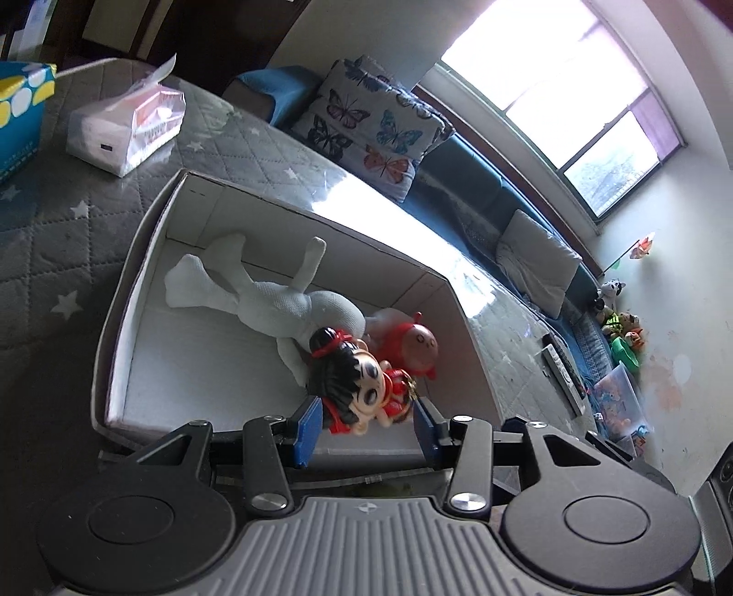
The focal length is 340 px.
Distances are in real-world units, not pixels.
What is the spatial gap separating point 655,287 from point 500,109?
176.2cm

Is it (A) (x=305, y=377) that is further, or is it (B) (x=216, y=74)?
(B) (x=216, y=74)

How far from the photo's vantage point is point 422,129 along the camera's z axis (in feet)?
4.546

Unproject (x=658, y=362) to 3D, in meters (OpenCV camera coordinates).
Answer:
(1.867, 0.263, 1.595)

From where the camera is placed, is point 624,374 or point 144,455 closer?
point 144,455

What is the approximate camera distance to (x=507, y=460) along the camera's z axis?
92 mm

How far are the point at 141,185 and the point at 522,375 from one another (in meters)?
0.562

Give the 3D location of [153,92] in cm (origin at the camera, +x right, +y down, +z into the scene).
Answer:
(-22.0, -23.4, 23.4)

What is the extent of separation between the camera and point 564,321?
2103mm

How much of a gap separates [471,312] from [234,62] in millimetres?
2092

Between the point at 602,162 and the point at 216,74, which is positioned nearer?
the point at 216,74

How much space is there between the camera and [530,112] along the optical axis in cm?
209.4

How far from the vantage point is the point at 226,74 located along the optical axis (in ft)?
5.034

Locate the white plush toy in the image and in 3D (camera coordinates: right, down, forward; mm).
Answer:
[275,303], at (-64, -13, 225)

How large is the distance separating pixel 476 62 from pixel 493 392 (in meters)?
2.653

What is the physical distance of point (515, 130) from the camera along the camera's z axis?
2.146 m

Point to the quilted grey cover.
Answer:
[55, 239]

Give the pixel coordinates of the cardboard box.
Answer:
(151, 257)

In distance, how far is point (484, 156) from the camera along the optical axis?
1.944 metres

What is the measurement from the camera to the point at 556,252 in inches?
71.47
